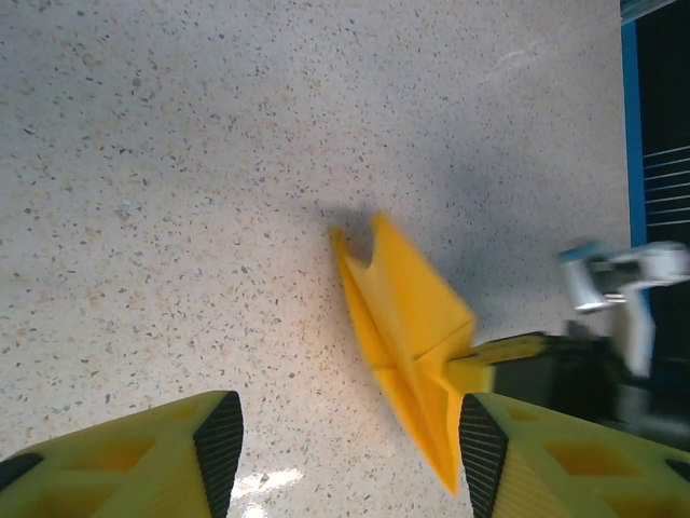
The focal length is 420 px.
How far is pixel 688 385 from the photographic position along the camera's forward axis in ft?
0.745

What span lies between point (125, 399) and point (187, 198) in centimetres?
11.1

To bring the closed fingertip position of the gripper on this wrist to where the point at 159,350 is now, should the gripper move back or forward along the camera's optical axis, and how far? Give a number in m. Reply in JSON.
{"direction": "forward", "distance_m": 0.130}

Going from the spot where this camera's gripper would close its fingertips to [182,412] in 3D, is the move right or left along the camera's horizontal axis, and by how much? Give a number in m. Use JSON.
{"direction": "left", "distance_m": 0.032}

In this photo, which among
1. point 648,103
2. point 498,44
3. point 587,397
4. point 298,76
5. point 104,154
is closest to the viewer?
point 104,154

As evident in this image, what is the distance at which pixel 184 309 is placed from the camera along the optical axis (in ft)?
0.764

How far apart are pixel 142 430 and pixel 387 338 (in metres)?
0.222

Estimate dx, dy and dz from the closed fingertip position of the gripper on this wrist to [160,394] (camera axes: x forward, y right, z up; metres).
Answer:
(0.129, -0.100, -0.038)

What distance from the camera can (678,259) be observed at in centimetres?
22.5

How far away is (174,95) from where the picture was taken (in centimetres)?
23.6

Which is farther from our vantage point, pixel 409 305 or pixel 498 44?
pixel 498 44

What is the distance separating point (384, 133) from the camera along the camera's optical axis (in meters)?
0.329

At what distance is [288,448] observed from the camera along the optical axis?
0.264m

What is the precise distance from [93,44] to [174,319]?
0.489ft

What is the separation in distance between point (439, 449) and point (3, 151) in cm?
29.4

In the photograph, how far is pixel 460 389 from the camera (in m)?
0.267

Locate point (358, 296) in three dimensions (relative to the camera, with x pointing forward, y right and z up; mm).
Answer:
(280, 9, -25)

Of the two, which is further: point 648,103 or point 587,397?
point 648,103

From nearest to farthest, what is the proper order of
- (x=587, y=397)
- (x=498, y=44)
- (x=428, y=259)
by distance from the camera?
(x=587, y=397) → (x=428, y=259) → (x=498, y=44)

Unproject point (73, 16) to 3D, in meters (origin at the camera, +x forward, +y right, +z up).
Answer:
(0.210, -0.137, 0.122)

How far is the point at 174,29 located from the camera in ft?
0.783

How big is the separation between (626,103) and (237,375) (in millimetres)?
714

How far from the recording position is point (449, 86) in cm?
38.0

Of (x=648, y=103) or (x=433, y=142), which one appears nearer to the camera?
(x=433, y=142)

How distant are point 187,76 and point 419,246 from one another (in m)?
0.208

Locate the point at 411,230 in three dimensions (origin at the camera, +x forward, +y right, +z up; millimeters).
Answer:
(339, 54, 23)

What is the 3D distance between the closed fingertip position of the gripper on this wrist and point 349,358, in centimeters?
20.6
